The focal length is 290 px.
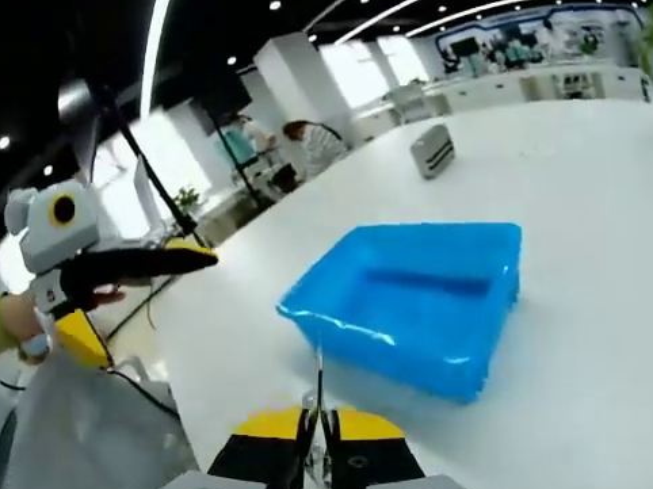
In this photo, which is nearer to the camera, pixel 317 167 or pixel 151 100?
pixel 317 167

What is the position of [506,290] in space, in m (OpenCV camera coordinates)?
(0.103, 0.024, 0.139)

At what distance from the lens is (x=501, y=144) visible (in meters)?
0.46

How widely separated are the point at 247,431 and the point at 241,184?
2.36 meters

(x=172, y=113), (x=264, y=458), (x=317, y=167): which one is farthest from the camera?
(x=172, y=113)

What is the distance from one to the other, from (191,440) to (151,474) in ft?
0.19

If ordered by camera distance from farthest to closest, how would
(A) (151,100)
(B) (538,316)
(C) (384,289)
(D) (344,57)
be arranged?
(D) (344,57)
(A) (151,100)
(C) (384,289)
(B) (538,316)

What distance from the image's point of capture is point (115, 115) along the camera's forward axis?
0.70 m

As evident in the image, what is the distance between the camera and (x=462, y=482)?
9.5 centimetres

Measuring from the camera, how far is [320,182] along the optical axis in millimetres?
829

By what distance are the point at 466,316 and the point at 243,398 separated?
0.664 feet

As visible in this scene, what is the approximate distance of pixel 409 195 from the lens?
44.4 centimetres

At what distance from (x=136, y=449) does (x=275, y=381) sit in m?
0.15

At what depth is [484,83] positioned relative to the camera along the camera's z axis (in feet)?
6.26

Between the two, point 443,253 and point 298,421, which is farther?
point 443,253

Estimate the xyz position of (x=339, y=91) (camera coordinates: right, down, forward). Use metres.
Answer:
(0.206, -2.297, 3.841)

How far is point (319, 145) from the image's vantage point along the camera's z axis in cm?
221.7

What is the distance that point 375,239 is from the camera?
272 millimetres

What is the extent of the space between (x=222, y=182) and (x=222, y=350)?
4.33 metres

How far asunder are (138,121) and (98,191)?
3.991ft

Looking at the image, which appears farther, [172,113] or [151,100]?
[172,113]

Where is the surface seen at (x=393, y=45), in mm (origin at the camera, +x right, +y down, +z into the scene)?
(1533, -4535, 5199)

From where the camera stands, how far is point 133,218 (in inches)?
134.66
